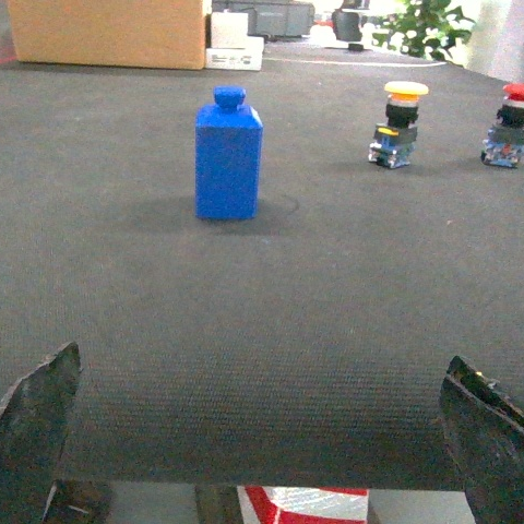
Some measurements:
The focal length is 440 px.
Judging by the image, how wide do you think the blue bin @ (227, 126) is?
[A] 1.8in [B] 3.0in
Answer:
[A] 1.8in
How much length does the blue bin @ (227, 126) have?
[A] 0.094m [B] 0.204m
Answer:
[A] 0.094m
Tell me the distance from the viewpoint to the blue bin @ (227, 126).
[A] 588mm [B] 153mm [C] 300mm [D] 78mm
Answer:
[C] 300mm
